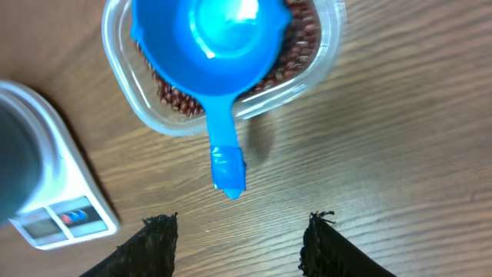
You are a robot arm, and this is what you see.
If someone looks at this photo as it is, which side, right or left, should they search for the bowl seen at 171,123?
left
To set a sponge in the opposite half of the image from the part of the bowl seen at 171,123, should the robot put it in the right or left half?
right
